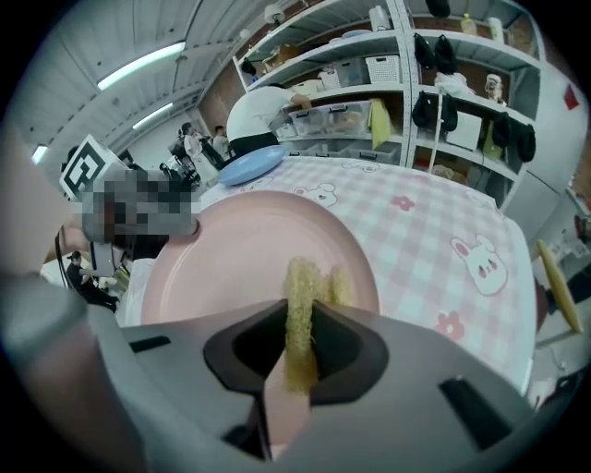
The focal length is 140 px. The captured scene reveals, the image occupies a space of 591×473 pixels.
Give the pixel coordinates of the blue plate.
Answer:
(251, 166)

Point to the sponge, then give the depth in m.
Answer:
(298, 304), 0.096 m

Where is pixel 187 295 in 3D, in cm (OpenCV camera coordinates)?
(-14.7, 8.3, 13.9)

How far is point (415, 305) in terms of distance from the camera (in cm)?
9.7

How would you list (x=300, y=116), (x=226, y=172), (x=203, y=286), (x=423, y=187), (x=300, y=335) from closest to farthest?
(x=300, y=335) < (x=203, y=286) < (x=423, y=187) < (x=226, y=172) < (x=300, y=116)

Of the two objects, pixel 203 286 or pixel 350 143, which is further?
pixel 350 143

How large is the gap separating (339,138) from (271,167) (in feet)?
4.058

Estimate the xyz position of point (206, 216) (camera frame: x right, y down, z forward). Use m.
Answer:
(-0.125, -0.019, 0.160)

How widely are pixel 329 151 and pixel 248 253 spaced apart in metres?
1.690

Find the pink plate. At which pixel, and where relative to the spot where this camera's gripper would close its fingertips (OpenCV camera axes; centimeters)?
[231, 269], offset (-7.8, -0.7, 4.6)

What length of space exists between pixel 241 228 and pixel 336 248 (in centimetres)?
11.8

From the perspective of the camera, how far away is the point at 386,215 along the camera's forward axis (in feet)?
0.570

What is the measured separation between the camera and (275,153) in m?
0.438

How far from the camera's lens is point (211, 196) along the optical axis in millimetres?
394

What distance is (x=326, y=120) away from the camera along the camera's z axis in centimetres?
108.1

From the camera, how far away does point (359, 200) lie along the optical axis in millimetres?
206

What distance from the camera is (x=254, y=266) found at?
149mm

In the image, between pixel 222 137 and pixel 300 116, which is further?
pixel 222 137

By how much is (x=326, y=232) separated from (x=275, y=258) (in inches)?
2.39

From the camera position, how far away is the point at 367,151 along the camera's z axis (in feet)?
3.639
